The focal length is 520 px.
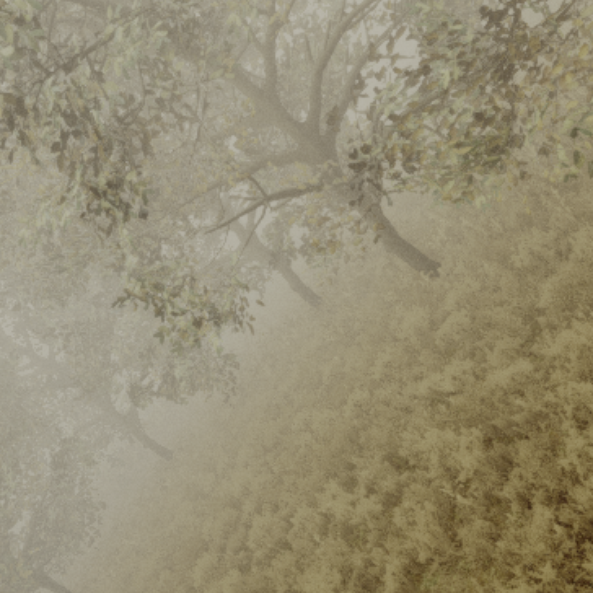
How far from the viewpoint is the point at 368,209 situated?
7691 mm

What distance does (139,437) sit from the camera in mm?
20374

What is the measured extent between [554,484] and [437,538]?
56.1 inches

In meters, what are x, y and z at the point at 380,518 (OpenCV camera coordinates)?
(1.06, 2.81, 6.23)

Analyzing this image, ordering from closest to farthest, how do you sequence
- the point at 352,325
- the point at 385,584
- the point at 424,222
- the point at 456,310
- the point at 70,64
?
1. the point at 385,584
2. the point at 70,64
3. the point at 456,310
4. the point at 352,325
5. the point at 424,222

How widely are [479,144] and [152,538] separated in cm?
1296

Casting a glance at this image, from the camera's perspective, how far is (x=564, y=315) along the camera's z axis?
6.08 m

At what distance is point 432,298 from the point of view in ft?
29.6

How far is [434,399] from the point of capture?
7585 millimetres

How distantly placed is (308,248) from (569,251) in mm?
7064

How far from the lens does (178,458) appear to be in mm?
18062

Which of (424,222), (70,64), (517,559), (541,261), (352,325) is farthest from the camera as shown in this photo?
(424,222)

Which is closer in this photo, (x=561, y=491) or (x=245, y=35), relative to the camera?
(x=561, y=491)

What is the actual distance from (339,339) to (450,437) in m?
6.70

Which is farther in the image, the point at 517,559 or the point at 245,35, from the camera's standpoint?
the point at 245,35

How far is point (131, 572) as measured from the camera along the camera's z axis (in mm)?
13919

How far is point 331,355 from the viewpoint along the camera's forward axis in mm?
12264

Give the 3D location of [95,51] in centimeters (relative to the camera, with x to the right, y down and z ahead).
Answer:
(-233, -277, 643)

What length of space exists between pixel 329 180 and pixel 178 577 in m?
8.30

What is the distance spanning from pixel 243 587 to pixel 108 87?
23.5 ft

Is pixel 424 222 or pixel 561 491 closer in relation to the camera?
pixel 561 491

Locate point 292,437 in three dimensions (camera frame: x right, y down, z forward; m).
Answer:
(-0.08, 2.86, 10.13)

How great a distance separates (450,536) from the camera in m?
5.28
